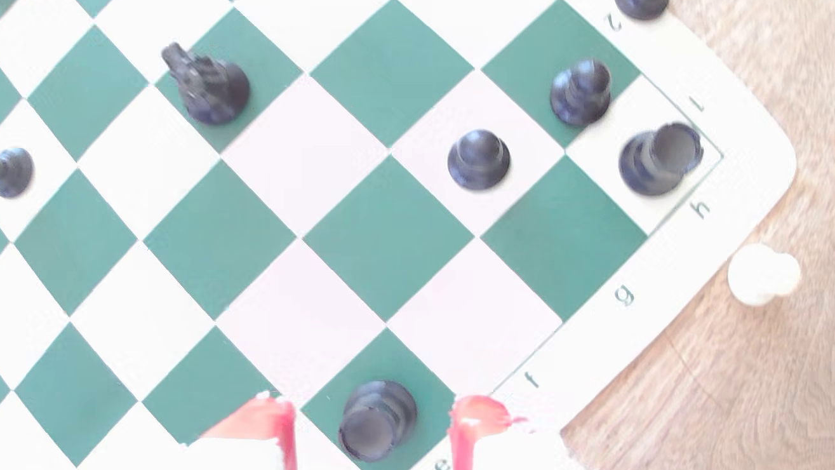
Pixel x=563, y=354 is 0 centimeters above the table.
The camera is 23 centimeters above the table.
